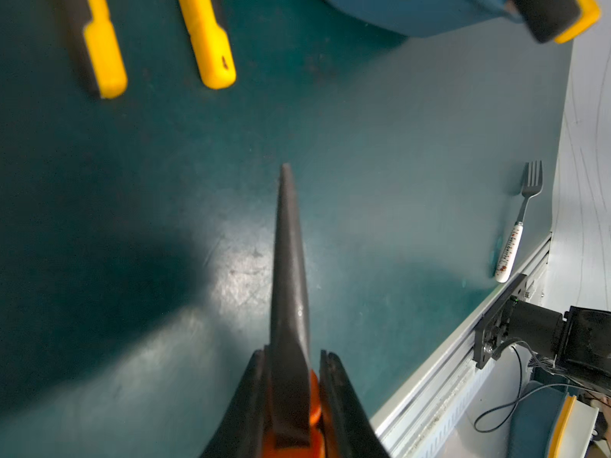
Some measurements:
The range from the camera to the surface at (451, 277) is 29cm.
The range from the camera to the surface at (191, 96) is 10cm.
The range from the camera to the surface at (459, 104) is 24cm.
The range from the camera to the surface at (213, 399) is 13cm.
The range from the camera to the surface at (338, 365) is 9cm.
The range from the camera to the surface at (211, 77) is 10cm.
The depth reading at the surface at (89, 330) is 10cm.
